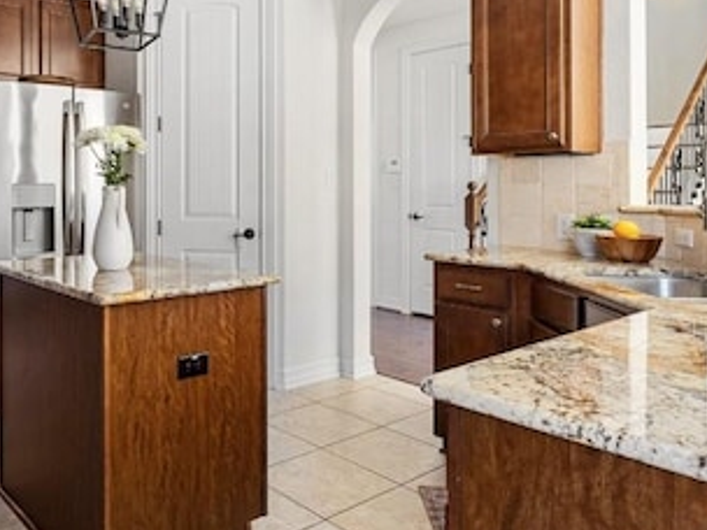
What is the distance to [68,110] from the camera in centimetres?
352

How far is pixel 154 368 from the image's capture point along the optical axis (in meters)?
1.96

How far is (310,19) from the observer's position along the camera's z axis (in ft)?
13.4

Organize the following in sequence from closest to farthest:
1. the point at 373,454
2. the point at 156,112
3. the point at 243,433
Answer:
the point at 243,433 < the point at 373,454 < the point at 156,112

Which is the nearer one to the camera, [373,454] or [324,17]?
[373,454]

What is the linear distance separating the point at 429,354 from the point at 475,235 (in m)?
1.65

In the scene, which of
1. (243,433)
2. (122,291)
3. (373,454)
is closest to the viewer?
(122,291)

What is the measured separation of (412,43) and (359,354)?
3225mm

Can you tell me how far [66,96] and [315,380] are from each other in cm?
230

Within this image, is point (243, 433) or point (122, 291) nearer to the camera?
point (122, 291)

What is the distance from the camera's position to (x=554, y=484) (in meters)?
1.03

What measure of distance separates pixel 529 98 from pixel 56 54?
288 cm

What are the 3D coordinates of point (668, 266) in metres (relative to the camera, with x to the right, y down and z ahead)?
(1.16, -0.01, 2.90)

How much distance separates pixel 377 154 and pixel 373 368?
8.85 ft

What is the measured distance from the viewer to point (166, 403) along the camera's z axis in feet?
6.59

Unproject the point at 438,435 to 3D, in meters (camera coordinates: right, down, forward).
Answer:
(0.35, 0.78, 3.34)

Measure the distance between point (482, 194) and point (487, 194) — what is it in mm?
327

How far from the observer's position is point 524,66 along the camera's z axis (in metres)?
3.20

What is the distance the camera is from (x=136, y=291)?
73.9 inches

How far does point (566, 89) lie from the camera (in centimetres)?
313

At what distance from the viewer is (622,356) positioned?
1.33m

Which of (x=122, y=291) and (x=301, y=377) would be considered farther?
(x=301, y=377)

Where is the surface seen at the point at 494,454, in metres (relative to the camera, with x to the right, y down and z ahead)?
(0.19, 0.27, 1.08)
